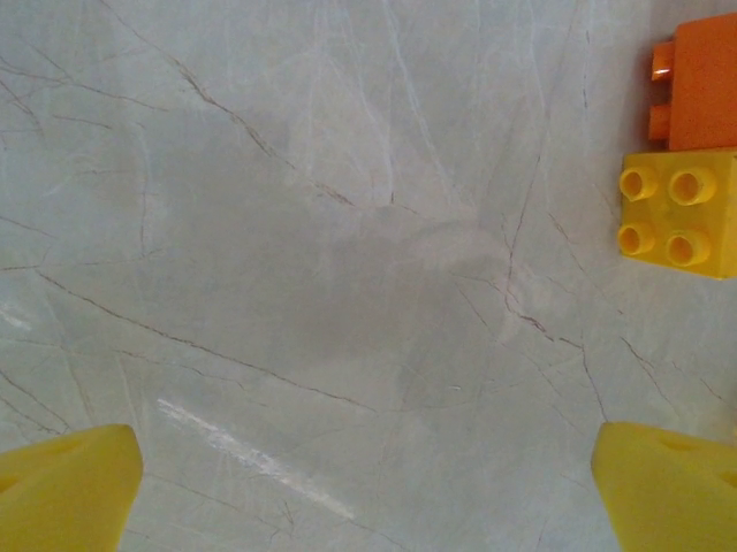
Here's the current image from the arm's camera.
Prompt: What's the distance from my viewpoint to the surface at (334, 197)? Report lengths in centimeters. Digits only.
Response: 11.2

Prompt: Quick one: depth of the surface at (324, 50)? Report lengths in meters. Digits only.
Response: 0.103

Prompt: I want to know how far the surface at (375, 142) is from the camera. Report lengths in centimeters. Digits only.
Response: 11.1

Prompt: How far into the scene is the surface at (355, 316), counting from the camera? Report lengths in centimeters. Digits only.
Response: 12.1

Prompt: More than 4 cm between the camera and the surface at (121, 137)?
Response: yes

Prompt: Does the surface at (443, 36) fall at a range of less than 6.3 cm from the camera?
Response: no

